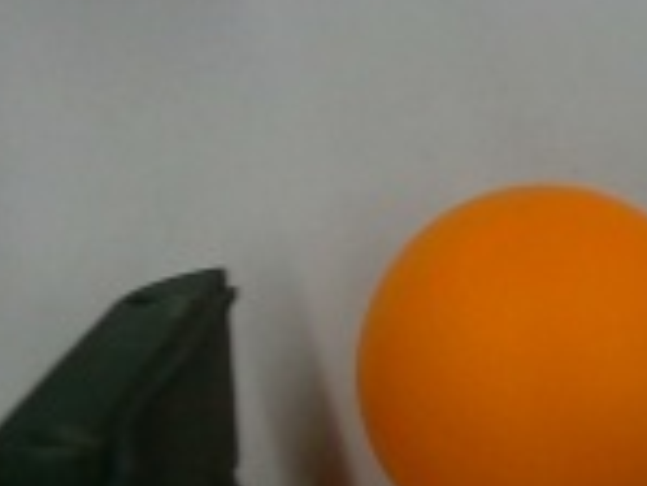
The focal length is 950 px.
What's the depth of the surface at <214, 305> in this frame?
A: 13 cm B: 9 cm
B
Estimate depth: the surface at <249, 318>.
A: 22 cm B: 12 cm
B
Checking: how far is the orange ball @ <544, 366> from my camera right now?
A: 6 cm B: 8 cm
B
